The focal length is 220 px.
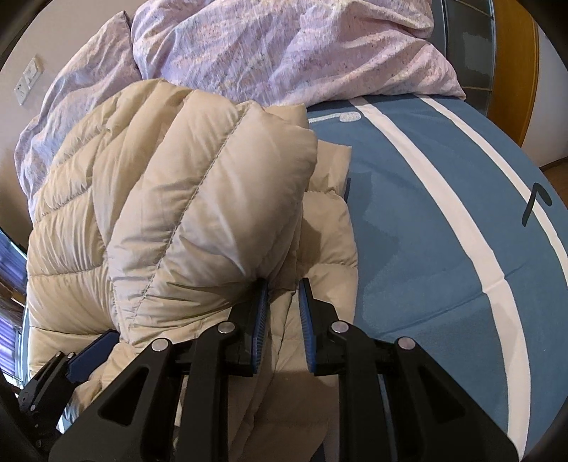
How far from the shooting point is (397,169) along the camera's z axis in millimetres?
183

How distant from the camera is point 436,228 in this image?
5.51 inches

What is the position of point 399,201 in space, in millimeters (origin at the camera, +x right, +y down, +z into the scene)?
(96, -24, 163)

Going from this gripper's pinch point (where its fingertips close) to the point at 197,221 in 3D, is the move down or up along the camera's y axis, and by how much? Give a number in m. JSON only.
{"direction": "up", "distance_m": 0.039}

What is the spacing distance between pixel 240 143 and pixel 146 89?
9.4 cm

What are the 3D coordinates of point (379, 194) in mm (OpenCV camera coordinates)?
(81, -30, 171)

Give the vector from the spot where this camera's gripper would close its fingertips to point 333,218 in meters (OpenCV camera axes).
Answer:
(0.031, -0.044, 0.012)

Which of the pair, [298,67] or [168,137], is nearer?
[168,137]

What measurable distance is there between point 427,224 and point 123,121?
22.2 centimetres

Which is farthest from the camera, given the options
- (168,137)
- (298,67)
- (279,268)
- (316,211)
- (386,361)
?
(298,67)

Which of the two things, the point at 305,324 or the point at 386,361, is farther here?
the point at 305,324

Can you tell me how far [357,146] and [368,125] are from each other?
0.172ft

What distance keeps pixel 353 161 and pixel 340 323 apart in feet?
0.553

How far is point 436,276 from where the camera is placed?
120 millimetres

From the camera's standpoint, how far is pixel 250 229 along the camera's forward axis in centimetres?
7.8

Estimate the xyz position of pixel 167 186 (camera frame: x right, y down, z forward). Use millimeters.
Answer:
(-46, -17, 77)

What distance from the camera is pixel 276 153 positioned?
2.88 inches

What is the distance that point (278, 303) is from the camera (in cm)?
11.5

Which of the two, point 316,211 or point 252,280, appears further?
point 316,211

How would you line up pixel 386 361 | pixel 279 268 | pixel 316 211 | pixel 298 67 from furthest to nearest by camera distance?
pixel 298 67, pixel 316 211, pixel 279 268, pixel 386 361

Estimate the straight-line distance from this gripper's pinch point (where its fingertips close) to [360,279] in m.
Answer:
0.050

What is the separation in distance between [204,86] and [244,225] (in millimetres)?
306

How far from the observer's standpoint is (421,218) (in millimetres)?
149

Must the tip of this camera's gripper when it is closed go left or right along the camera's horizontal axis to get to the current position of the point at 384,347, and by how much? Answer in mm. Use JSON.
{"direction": "right", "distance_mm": 38}

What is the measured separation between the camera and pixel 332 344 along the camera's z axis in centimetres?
7.2

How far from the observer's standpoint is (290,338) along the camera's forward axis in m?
0.107

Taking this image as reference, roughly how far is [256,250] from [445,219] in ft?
0.506
